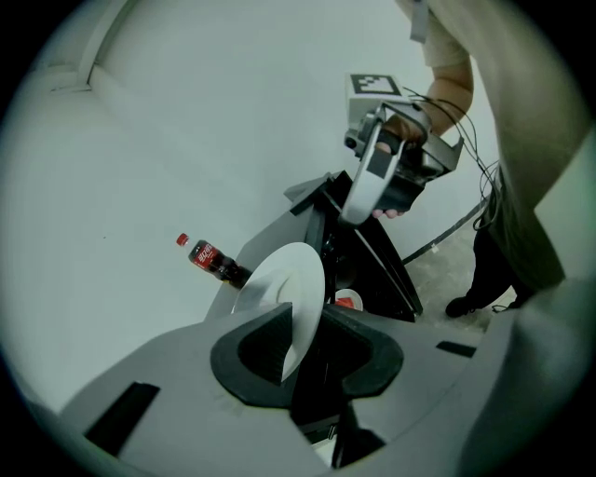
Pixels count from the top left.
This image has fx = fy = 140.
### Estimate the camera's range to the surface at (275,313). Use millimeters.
81 mm

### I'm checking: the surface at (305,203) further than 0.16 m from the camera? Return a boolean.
true

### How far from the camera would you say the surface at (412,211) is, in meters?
0.682 m

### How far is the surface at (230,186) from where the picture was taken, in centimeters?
59.2 cm

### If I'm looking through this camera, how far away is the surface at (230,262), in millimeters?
317 mm

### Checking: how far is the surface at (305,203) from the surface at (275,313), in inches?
8.4 in

